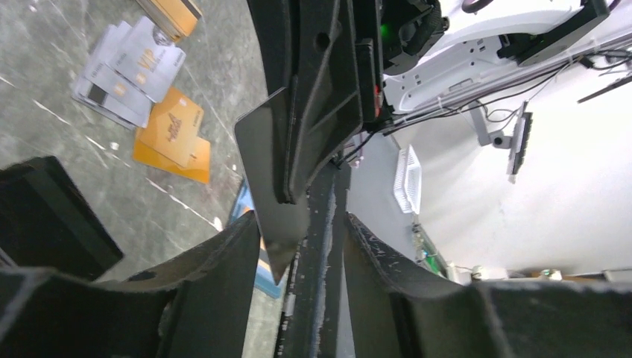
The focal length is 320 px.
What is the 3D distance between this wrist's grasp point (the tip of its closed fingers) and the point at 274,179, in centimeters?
2.6

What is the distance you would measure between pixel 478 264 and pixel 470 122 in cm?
162.8

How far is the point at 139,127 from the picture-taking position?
1.001ft

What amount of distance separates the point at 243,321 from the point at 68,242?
7.19 inches

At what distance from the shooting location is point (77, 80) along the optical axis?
0.270 m

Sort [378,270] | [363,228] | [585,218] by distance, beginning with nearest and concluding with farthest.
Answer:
1. [378,270]
2. [363,228]
3. [585,218]

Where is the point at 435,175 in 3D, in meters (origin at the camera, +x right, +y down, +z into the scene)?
(0.550, -0.025, 1.468)

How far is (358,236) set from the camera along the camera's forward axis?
110 millimetres

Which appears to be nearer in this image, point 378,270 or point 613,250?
point 378,270

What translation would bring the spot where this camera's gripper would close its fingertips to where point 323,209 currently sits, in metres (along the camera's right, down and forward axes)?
(0.019, 0.032, 0.399)

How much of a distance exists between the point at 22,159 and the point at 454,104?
928 mm

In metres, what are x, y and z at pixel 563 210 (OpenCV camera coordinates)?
(1.259, 0.150, 1.612)

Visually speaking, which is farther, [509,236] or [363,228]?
[509,236]

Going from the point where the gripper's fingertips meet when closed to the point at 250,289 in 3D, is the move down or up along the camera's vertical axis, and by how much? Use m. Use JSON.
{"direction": "down", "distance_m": 0.026}

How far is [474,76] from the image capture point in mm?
488

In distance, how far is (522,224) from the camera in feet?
5.744

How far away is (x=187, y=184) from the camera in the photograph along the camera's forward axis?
0.334 metres

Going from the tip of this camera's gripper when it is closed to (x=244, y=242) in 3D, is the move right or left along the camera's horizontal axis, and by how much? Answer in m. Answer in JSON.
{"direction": "left", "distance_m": 0.019}

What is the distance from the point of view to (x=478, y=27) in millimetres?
343

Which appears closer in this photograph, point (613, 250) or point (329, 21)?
point (329, 21)

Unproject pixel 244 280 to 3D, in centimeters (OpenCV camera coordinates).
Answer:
(-2.5, 3.6, 11.6)

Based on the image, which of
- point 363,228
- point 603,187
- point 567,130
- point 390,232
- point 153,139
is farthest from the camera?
point 603,187

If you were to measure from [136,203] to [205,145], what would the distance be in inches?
4.36

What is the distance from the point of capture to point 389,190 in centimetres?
89.0

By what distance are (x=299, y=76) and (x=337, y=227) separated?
430 millimetres

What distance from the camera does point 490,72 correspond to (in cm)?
47.1

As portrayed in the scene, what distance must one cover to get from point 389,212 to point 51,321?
0.837m
